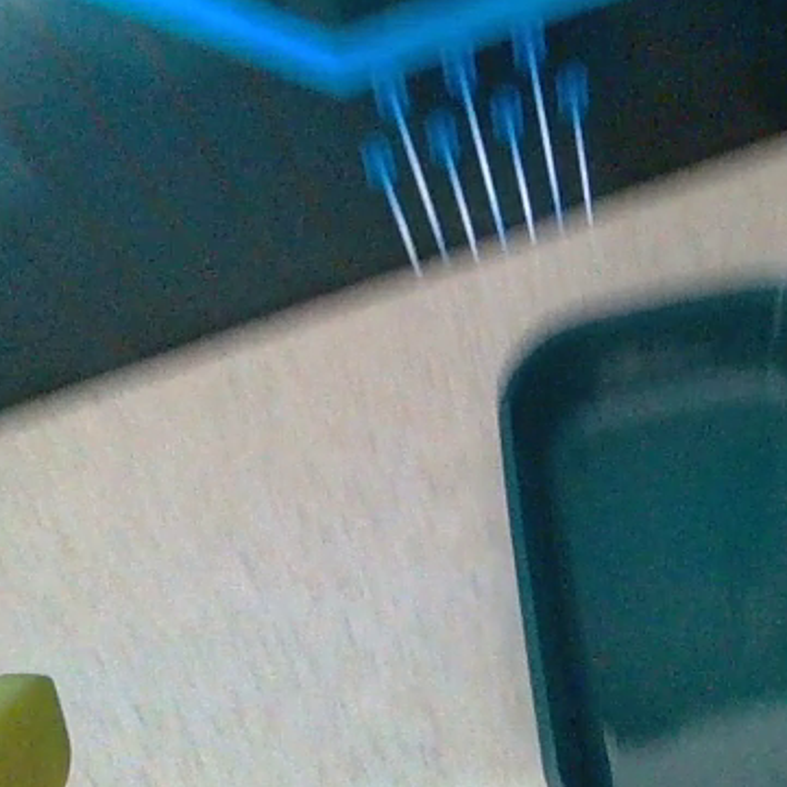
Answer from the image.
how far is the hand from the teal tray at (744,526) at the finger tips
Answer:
approximately 32.4 centimeters
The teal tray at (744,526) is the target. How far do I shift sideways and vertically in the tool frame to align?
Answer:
13.9 centimeters right / 15.0 centimeters down
